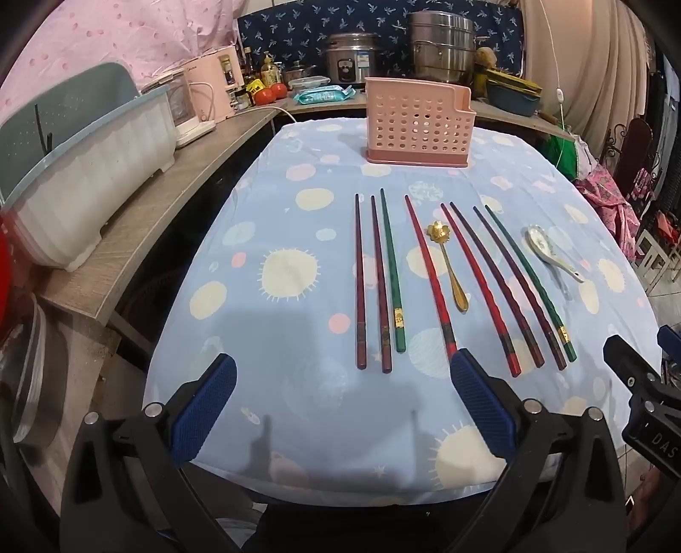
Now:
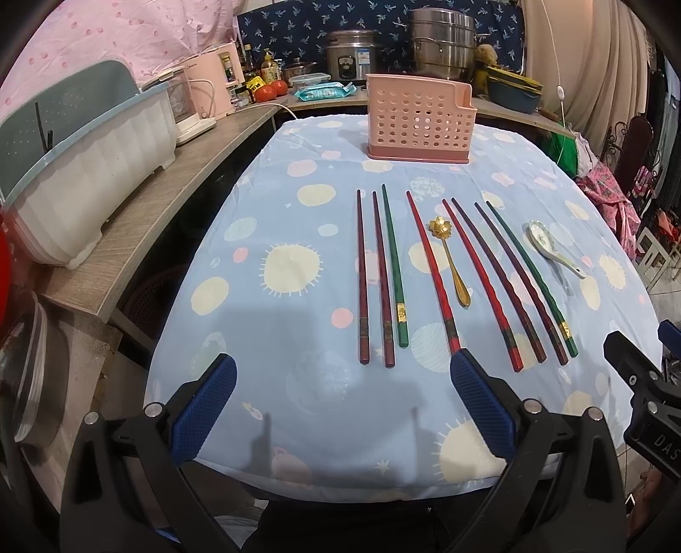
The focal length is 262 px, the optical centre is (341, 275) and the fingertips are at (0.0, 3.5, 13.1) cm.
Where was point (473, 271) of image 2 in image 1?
[471, 276]
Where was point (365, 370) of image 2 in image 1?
[362, 375]
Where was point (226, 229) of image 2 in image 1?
[225, 234]
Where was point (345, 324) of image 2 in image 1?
[343, 329]
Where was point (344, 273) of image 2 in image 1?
[341, 278]
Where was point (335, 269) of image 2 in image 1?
[332, 274]
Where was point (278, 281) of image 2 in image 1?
[276, 286]
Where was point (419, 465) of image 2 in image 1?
[416, 469]
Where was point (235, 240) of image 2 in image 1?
[233, 245]
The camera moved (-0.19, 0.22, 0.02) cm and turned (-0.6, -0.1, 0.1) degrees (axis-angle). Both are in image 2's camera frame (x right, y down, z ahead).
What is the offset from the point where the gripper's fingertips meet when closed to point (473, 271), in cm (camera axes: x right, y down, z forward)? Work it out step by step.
Same point in image 1: (471, 276)
Lens distortion: small
Without the rotation = (471, 276) rotated by (0.6, 0.1, -0.1) degrees = (472, 273)
Disparity in y = 273 − 271 = 2 px, too small to triangulate
Depth by eye ≈ 24.9 cm
Right of the camera ≈ 13.8 cm
Down from the camera ≈ -0.4 cm
From the fingertips = (right, down, depth) − fingertips = (13.8, -0.4, 24.9) − (0.0, 3.5, 13.1) = (13.8, -3.9, 11.8) cm
Between the fingers? no
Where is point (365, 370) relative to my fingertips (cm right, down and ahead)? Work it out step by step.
Same point in image 1: (362, 375)
Lens distortion: small
Without the rotation = (362, 375) rotated by (0.6, 0.1, -0.1) degrees = (363, 372)
Disparity in x = 363 − 365 = -2 px, too small to triangulate
Depth by eye ≈ 19.6 cm
Right of the camera ≈ 1.9 cm
Down from the camera ≈ 7.5 cm
From the fingertips = (right, down, depth) − fingertips = (1.9, 7.5, 19.6) − (0.0, 3.5, 13.1) = (1.9, 4.0, 6.5) cm
Between the fingers? no
